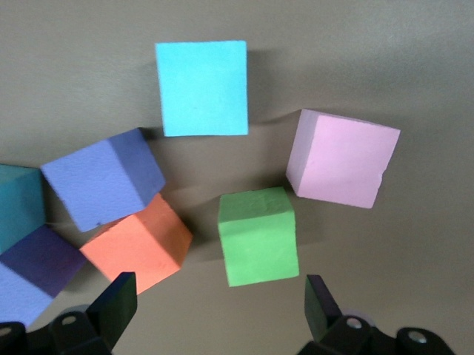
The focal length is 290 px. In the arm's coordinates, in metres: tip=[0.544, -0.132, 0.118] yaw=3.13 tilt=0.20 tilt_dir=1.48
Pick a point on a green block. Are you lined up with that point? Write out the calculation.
Green block: pixel (257, 227)
Going straight down, the gripper lands at: (227, 235)
Gap right in the picture ≈ 0.024 m
Gap up in the picture ≈ 0.007 m
Picture right, in the arm's axes = (cos(yaw), sin(yaw)) = (cos(3.13), sin(3.13)) = (-1.000, 0.012)
Picture up, in the arm's axes = (-sin(yaw), cos(yaw)) = (-0.012, -1.000)
Move = gap right × picture right + gap up × picture up = 0.024 × (-1.000, 0.012) + 0.007 × (-0.012, -1.000) = (-0.024, -0.007) m
New position = tip + move = (0.544, -0.132) + (-0.024, -0.007) = (0.520, -0.139) m
Distance to move = √((-0.024)² + (-0.007)²) = 0.025 m
Lined up (within 0.02 m)? 0.025 ≥ 0.02, so no
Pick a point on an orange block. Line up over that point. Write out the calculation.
Orange block: pixel (147, 243)
Going straight down, the gripper lands at: (227, 235)
Gap right in the picture ≈ -0.066 m
Gap up in the picture ≈ -0.008 m
Picture right, in the arm's axes = (cos(yaw), sin(yaw)) = (cos(3.13), sin(3.13)) = (-1.000, 0.012)
Picture up, in the arm's axes = (-sin(yaw), cos(yaw)) = (-0.012, -1.000)
Move = gap right × picture right + gap up × picture up = -0.066 × (-1.000, 0.012) + (-0.008) × (-0.012, -1.000) = (0.066, 0.007) m
New position = tip + move = (0.544, -0.132) + (0.066, 0.007) = (0.610, -0.125) m
Distance to move = √(0.066² + 0.007²) = 0.066 m
Already lined up (within 0.02 m)? 0.066 ≥ 0.02, so no
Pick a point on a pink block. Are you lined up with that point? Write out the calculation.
Pink block: pixel (341, 154)
Going straight down, the gripper lands at: (227, 235)
Gap right in the picture ≈ 0.084 m
Gap up in the picture ≈ 0.065 m
Picture right, in the arm's axes = (cos(yaw), sin(yaw)) = (cos(3.13), sin(3.13)) = (-1.000, 0.012)
Picture up, in the arm's axes = (-sin(yaw), cos(yaw)) = (-0.012, -1.000)
Move = gap right × picture right + gap up × picture up = 0.084 × (-1.000, 0.012) + 0.065 × (-0.012, -1.000) = (-0.085, -0.064) m
New position = tip + move = (0.544, -0.132) + (-0.085, -0.064) = (0.459, -0.196) m
Distance to move = √((-0.085)² + (-0.064)²) = 0.106 m
Lined up (within 0.02 m)? 0.106 ≥ 0.02, so no
